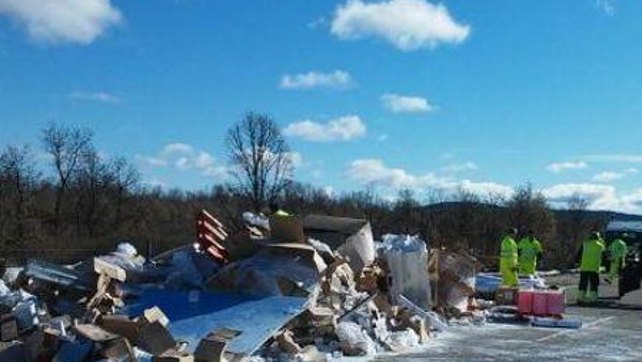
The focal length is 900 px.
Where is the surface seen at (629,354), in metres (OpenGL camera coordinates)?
(4.29, -2.41, -12.11)

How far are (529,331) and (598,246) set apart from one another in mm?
7731

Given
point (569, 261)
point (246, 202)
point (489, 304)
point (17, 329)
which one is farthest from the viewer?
point (246, 202)

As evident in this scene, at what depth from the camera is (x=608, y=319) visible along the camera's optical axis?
17.4 metres

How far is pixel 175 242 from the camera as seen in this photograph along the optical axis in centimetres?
3756

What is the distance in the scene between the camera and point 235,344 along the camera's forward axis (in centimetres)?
1089

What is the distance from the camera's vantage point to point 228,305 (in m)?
12.4

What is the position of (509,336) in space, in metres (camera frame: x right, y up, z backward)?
(3.02, -2.50, -14.21)

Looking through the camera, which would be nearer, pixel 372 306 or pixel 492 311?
pixel 372 306

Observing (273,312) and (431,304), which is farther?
(431,304)

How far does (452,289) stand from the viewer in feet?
54.5

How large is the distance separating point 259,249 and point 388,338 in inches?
101

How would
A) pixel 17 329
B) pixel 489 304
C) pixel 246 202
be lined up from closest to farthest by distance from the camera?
pixel 17 329 → pixel 489 304 → pixel 246 202

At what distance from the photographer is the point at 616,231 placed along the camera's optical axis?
3813 cm

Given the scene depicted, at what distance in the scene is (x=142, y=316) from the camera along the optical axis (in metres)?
10.9

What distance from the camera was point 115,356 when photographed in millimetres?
9757

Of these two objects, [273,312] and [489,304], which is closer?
[273,312]

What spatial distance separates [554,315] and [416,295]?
3.00m

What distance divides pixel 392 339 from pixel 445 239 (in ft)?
144

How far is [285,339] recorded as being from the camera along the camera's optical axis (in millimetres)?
11348

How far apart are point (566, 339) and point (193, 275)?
5842 millimetres

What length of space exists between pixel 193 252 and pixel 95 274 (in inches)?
74.4

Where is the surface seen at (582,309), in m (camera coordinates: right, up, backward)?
(5.96, -2.94, -20.04)
